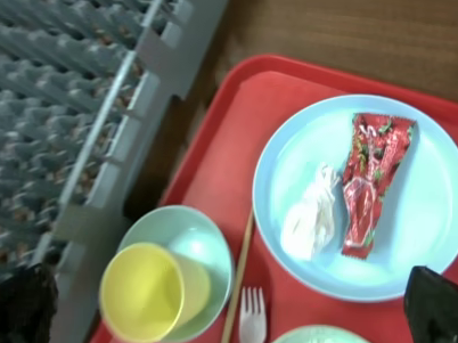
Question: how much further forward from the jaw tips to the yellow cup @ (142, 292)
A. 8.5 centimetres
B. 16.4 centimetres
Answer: B. 16.4 centimetres

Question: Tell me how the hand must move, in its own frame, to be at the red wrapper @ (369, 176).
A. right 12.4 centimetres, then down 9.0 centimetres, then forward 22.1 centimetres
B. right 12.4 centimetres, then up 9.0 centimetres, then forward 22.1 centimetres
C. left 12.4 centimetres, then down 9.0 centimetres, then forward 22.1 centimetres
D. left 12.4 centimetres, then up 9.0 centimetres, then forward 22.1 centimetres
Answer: A. right 12.4 centimetres, then down 9.0 centimetres, then forward 22.1 centimetres

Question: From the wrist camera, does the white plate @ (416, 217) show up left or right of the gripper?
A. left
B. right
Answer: B. right

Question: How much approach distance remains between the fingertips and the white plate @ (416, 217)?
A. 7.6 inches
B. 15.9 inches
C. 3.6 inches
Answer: A. 7.6 inches

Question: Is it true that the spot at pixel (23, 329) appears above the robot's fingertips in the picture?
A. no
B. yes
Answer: A. no

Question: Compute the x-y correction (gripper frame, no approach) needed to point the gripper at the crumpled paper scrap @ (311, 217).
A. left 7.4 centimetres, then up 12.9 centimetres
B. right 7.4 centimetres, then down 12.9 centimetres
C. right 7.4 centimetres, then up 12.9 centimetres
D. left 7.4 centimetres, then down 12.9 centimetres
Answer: B. right 7.4 centimetres, then down 12.9 centimetres

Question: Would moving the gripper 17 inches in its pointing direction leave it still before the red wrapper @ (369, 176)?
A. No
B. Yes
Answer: A. No

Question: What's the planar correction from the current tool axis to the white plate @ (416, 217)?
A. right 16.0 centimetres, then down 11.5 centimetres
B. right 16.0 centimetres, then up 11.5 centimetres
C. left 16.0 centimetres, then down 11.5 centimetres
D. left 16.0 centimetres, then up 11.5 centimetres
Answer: A. right 16.0 centimetres, then down 11.5 centimetres

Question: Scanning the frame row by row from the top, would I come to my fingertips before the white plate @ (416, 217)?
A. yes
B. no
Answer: B. no

